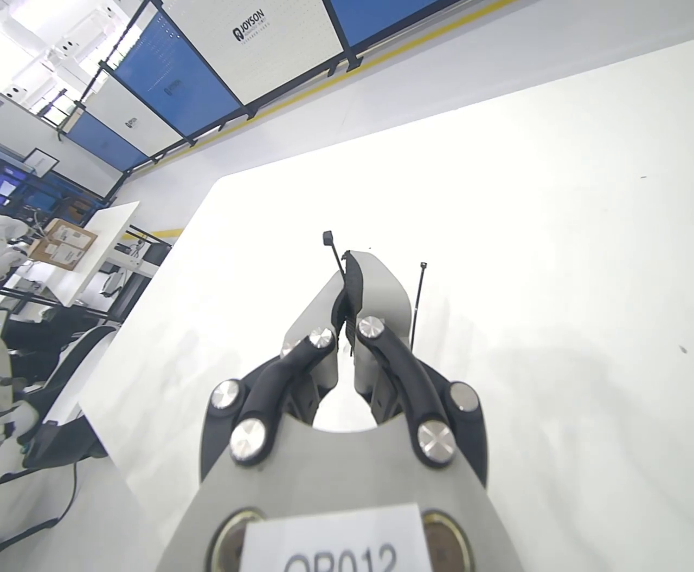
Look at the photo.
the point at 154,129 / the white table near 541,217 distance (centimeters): 436
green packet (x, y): not visible
